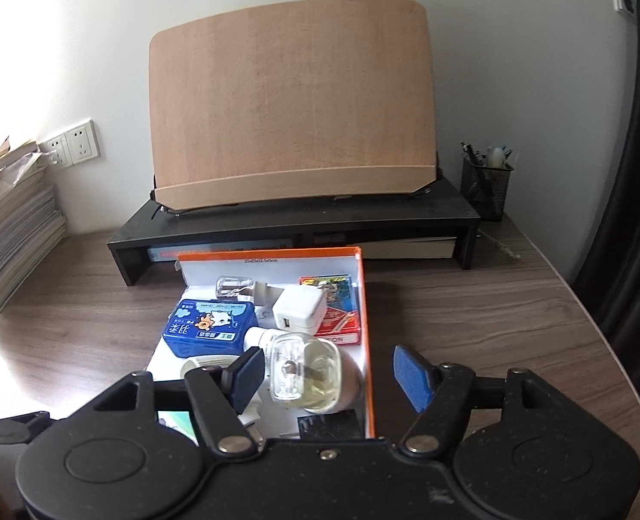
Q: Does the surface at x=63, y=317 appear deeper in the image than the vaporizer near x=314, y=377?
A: Yes
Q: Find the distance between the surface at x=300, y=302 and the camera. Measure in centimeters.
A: Depth: 29.0 cm.
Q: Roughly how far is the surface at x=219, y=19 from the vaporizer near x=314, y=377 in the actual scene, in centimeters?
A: I get 44.9 cm.
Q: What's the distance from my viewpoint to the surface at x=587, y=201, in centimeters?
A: That's 53.9 cm.
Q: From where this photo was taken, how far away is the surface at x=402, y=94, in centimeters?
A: It's 36.0 cm away.
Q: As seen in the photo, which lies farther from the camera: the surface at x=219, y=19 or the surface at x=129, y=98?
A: My answer is the surface at x=129, y=98.
